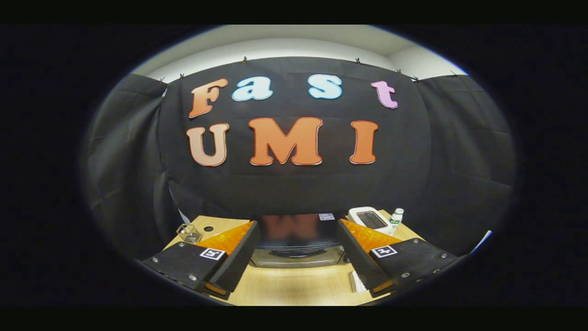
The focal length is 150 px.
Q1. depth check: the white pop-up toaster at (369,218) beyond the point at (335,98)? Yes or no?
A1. No.

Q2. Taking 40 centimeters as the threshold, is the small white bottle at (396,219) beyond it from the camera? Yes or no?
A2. Yes.

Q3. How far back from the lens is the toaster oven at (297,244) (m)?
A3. 0.385 meters.

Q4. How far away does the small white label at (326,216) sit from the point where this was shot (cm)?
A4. 55.0 centimeters.

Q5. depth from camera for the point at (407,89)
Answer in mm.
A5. 702 millimeters.

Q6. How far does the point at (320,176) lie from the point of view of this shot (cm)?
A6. 80.7 centimeters.

